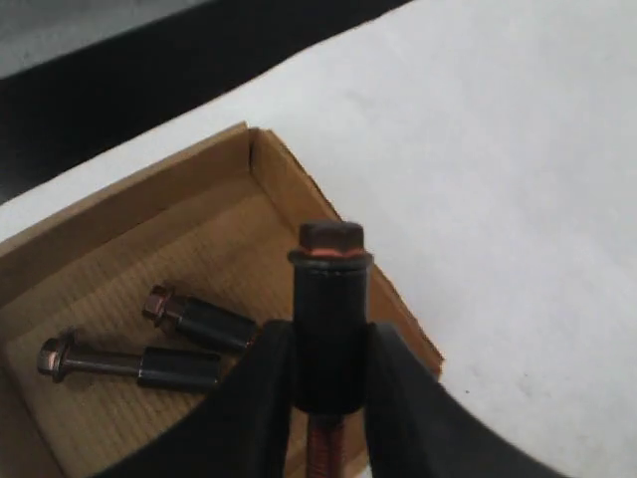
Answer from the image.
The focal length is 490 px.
### how far between the surface at <230, 62> and the surface at <1, 153>
Answer in mm.
128 mm

### Give the depth of the surface at <114, 211> relative to the camera. Answer in mm.
220 mm

### The surface at <553, 313> is how far from the surface at <536, 359> in mm?
30 mm

### Which sits further from the lens, the surface at <321, 293> or the surface at <230, 62>?
the surface at <230, 62>

### What's the camera's distance to the surface at <536, 359> in mm?
273 mm

### Find the distance between the surface at <1, 153> and the camera. Answer in mm.
243 mm

